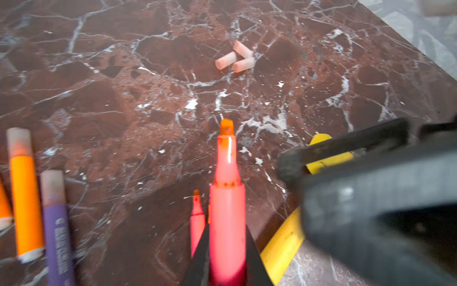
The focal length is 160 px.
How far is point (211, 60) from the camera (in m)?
0.28
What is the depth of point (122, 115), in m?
0.22
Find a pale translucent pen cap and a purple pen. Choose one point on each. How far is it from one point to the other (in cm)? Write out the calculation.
Pale translucent pen cap: at (53, 186), depth ≈ 16.4 cm
Purple pen: at (61, 276), depth ≈ 13.7 cm
Difference in the image plane ≈ 7.4 cm
Depth difference = 16.4 - 13.7 = 2.7 cm
Straight-line distance = sqrt(difference in the image plane^2 + depth difference^2) = sqrt(7.4^2 + 2.7^2) = 7.9 cm
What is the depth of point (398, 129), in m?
0.10
